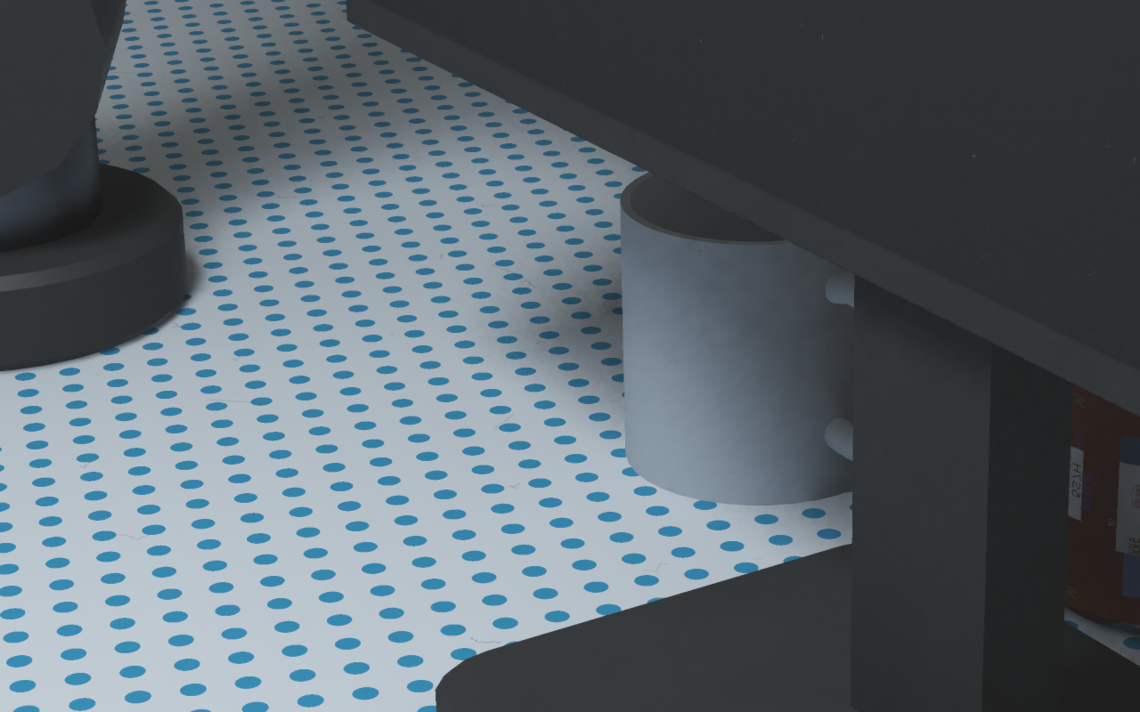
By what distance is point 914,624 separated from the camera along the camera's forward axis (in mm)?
765

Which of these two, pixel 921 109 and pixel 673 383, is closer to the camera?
pixel 921 109

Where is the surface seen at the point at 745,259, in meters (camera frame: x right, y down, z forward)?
(0.053, -0.029, 0.910)

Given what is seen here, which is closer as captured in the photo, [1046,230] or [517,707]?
[1046,230]

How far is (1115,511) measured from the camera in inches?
32.97

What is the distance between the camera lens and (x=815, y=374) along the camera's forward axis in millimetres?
927

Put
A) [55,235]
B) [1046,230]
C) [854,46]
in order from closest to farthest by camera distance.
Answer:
[1046,230], [854,46], [55,235]

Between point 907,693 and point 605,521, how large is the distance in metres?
0.179

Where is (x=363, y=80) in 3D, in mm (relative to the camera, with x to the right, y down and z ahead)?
(-93, -124, 1368)

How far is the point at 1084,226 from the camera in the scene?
65.5 centimetres

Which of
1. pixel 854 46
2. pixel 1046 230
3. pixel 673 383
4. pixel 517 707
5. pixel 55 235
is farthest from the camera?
pixel 55 235

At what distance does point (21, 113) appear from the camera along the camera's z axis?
1.033 meters

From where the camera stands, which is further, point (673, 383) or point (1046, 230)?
point (673, 383)

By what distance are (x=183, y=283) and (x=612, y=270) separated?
0.159 metres

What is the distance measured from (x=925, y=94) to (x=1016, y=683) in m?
0.154

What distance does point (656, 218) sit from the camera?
3.206 ft

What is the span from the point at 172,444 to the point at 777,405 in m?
0.206

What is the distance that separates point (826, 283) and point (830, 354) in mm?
24

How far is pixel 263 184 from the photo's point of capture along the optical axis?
4.061 ft

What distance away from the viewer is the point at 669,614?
0.852 metres

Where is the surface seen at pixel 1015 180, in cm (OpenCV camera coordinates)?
(9.9, -3.9, 67.2)

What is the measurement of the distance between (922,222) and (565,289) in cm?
42.0

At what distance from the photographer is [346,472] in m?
0.972
